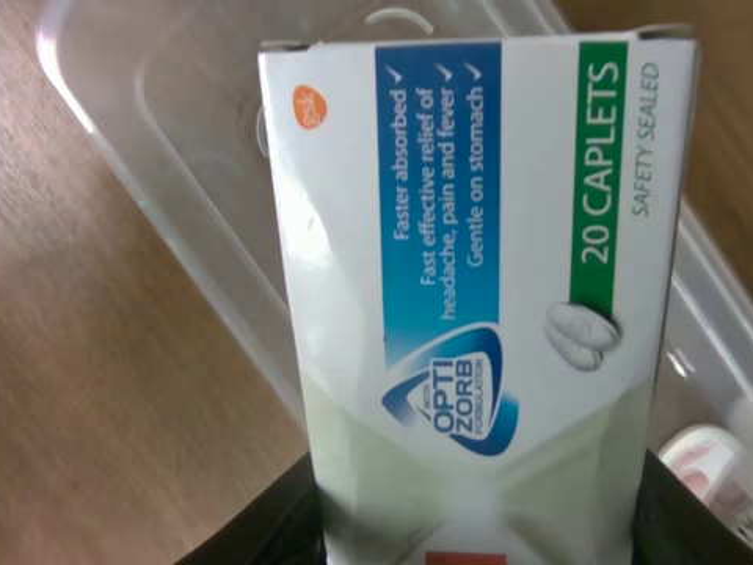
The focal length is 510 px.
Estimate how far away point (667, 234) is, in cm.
6.0
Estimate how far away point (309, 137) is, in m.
0.060
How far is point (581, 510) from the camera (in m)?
0.070
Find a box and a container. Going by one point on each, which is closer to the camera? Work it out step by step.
Box: at (477, 157), depth ≈ 5.9 cm
Container: at (149, 60), depth ≈ 24.9 cm
Depths: 5.9 < 24.9
Closer: box
